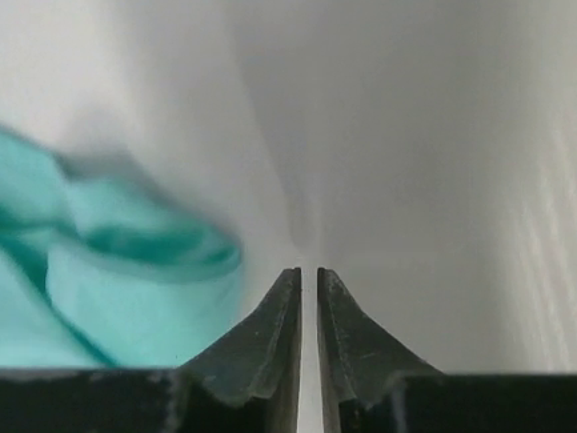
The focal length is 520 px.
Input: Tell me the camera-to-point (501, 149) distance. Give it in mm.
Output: 116
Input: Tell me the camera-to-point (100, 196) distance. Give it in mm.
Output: 179
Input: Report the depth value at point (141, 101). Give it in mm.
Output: 160
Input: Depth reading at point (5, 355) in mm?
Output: 230
